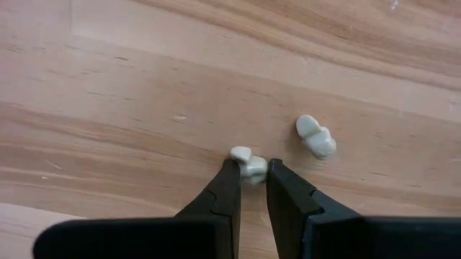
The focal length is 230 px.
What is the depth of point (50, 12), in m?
0.086
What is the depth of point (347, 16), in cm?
8.6
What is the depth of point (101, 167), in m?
0.107
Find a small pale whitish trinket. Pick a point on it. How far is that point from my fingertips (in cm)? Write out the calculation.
Where the fingertips would meet: pixel (257, 168), depth ≈ 10.9 cm
Small pale whitish trinket: pixel (314, 134), depth ≈ 9.7 cm
Ahead = object depth − fingertip depth = 9.7 − 10.9 = -1.2 cm
Right of the fingertips ≈ 2.3 cm
Down from the fingertips ≈ -1.6 cm
Total distance = √(ahead² + right² + down²) = √((-1.2)² + 2.3² + (-1.6)²) = 3.0 cm
